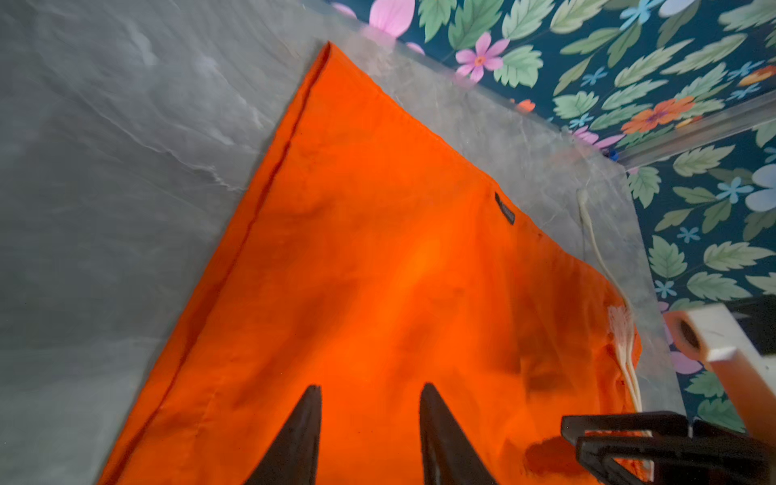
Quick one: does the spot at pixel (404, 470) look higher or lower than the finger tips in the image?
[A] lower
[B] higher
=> A
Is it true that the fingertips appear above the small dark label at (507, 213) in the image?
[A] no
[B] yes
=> A
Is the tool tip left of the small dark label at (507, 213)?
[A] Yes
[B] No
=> A
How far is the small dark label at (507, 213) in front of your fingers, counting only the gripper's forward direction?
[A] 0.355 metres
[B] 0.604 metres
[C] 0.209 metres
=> C
